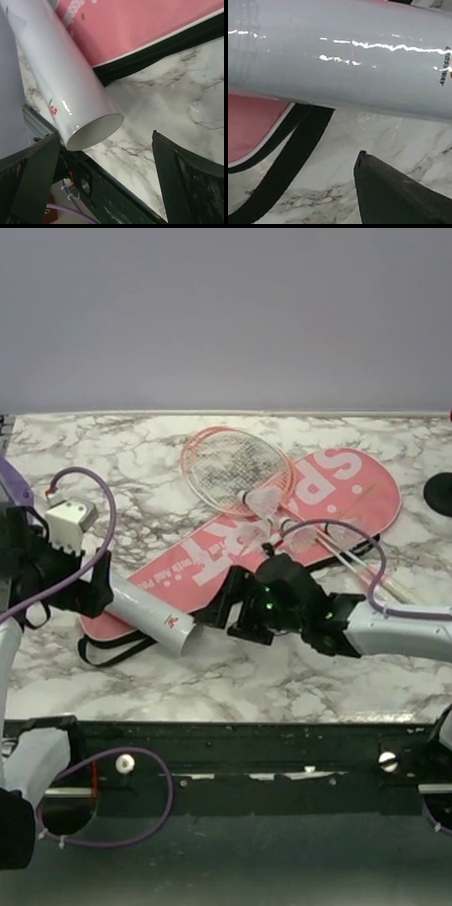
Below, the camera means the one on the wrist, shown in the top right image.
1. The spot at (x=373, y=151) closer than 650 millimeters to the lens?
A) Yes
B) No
A
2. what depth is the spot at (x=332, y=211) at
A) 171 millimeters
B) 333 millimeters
B
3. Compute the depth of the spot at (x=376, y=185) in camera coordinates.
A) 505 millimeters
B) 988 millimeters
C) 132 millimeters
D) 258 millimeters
C
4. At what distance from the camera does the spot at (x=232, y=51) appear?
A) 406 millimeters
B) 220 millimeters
B
